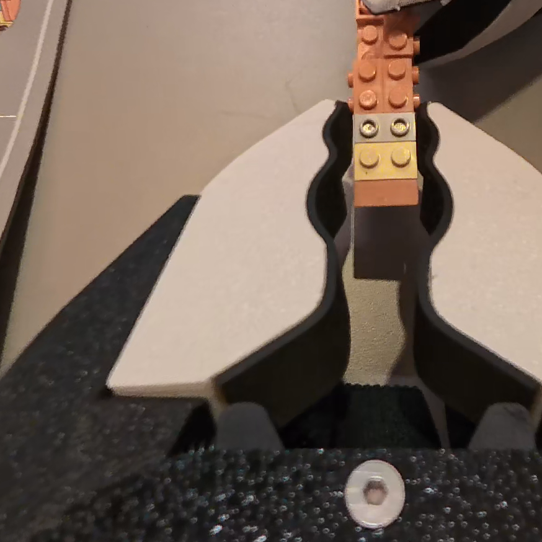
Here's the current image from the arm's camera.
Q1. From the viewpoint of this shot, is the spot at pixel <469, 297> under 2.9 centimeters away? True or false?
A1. false

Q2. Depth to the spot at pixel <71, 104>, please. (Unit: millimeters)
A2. Approximately 187 millimeters.

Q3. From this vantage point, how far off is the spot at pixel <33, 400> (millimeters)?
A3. About 73 millimeters from the camera.

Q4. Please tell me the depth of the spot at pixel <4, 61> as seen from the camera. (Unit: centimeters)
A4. Approximately 18.9 centimeters.

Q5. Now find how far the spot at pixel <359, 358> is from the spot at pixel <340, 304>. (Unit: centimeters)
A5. ~8.5 centimeters

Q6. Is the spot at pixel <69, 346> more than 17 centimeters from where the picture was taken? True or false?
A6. false

